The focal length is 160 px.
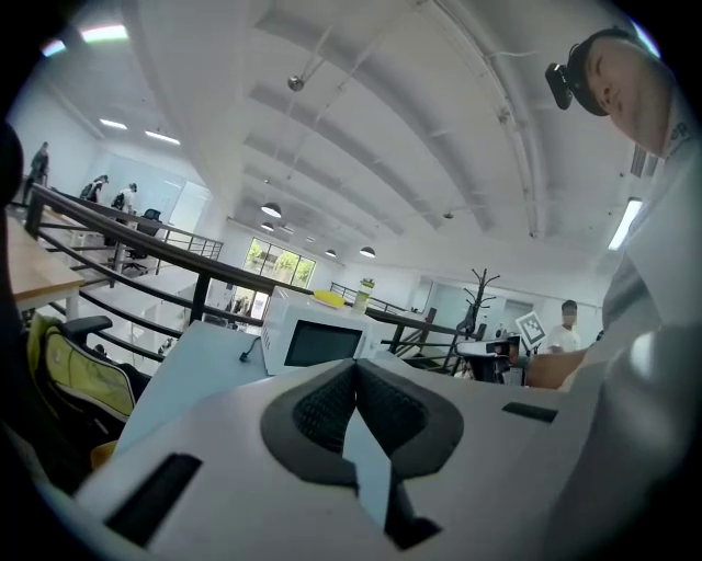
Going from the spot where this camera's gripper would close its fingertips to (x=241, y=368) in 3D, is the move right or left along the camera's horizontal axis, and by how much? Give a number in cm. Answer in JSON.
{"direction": "left", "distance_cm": 36.3}

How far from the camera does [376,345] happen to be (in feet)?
2.217

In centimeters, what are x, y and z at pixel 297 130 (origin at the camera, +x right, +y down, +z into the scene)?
(-114.3, -307.3, 265.8)

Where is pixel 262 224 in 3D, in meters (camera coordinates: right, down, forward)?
(-3.559, -2.167, 5.891)

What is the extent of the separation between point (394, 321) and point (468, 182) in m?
3.154

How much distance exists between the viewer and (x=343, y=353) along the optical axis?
60.3 cm

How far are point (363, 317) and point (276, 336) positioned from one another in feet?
1.259

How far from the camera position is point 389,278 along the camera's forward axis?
573.3 centimetres

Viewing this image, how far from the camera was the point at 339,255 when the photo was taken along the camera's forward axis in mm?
7119

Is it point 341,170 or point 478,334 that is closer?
point 478,334

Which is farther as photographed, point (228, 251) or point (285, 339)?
point (228, 251)

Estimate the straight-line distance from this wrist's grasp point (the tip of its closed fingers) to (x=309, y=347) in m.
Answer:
0.474

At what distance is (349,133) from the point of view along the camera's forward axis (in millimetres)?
2542

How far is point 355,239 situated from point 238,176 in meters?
4.906

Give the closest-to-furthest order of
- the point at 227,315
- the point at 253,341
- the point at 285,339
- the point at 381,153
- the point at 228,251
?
the point at 285,339 < the point at 253,341 < the point at 227,315 < the point at 381,153 < the point at 228,251

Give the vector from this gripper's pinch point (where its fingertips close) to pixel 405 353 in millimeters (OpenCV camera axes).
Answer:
(1295, 1813, 3720)

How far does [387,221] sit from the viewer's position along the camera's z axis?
5.365 meters

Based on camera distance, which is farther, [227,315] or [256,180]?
[256,180]

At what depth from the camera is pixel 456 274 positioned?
4.028m

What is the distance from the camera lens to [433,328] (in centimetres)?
167.8

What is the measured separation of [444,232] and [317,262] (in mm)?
5015

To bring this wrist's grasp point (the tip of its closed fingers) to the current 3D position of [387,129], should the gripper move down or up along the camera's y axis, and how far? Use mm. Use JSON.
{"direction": "up", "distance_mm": 2584}

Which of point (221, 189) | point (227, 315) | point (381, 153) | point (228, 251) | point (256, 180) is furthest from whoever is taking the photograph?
point (228, 251)

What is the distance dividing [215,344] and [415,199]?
4667 millimetres

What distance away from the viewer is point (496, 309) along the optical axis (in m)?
4.038

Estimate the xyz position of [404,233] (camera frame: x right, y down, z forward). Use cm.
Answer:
(186.6, -164.6, 579.2)

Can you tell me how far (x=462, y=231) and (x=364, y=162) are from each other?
10.755 feet
